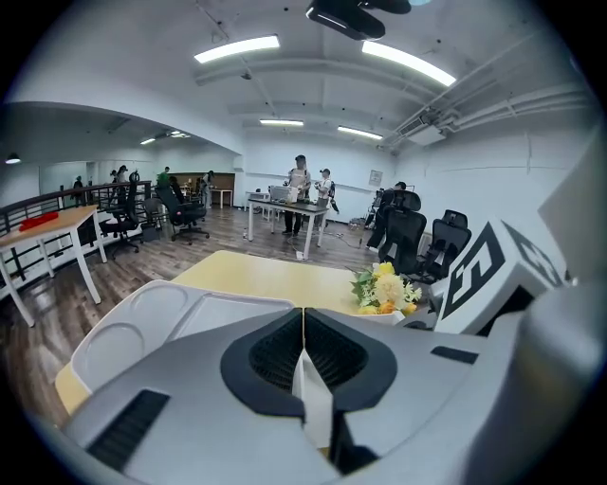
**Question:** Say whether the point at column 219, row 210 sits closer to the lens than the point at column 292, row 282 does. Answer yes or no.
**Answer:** No

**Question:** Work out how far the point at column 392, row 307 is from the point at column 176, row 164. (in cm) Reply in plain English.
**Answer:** In the real scene, the point at column 392, row 307 and the point at column 176, row 164 are separated by 750.1 cm, point to point.

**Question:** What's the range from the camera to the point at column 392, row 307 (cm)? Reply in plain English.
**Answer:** Seen from the camera, the point at column 392, row 307 lies at a depth of 23.6 cm.

